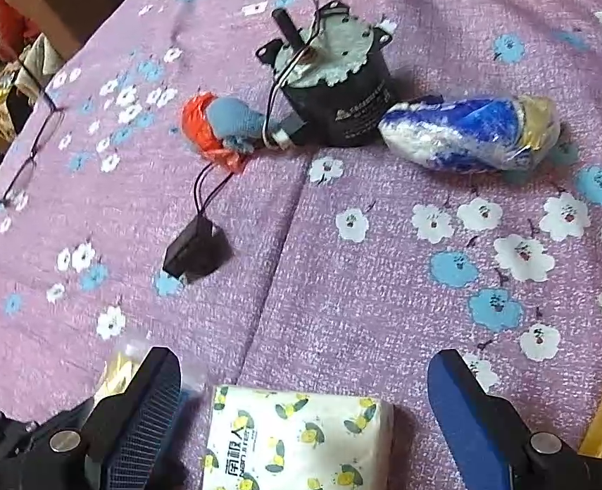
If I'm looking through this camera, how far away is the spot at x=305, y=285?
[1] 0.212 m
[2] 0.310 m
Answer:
1
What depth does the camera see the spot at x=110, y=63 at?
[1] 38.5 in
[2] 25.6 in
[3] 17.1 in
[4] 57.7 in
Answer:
3
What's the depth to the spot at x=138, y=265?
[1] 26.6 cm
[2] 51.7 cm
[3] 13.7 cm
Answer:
1
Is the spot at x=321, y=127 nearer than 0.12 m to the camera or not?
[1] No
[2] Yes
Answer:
1
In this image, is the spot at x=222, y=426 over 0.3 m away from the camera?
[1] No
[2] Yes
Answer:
1
